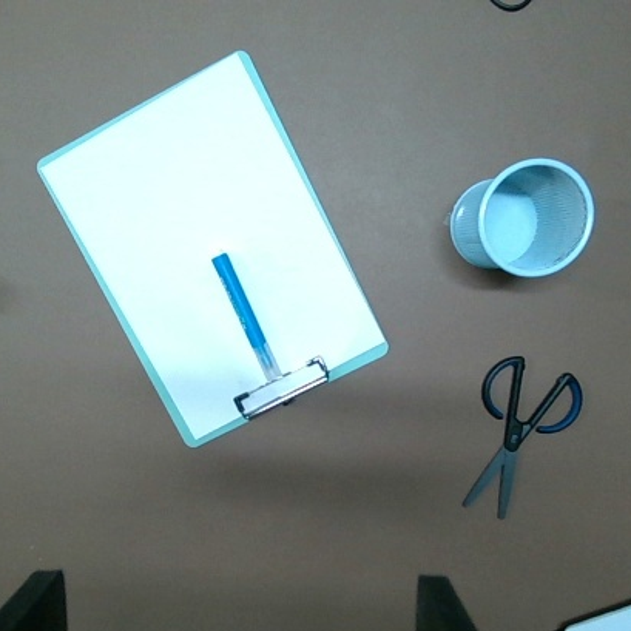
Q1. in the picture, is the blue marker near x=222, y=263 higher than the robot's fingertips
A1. Yes.

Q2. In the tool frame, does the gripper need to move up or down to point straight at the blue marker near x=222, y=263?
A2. Up.

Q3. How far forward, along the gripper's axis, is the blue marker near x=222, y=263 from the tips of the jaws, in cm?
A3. 40.6 centimeters.

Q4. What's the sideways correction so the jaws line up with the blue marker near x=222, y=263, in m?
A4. 0.044 meters to the left.

